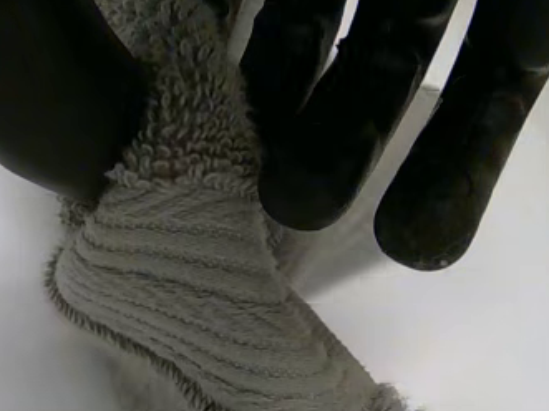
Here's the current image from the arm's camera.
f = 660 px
The real-world distance between the spot at (468, 393) and the spot at (506, 325) is approximately 0.07m.
In this image, the spot at (468, 393) is behind the spot at (9, 272) by roughly 0.08m.
Seen from the camera, the spot at (524, 320) lies at a depth of 0.45m.
The photo places the spot at (506, 325) at a depth of 0.44m.
The spot at (372, 305) sits 0.40m from the camera.
The camera sees the spot at (443, 367) at a depth of 0.40m.
The distance from the camera to the spot at (380, 342) comes out to 0.39m.
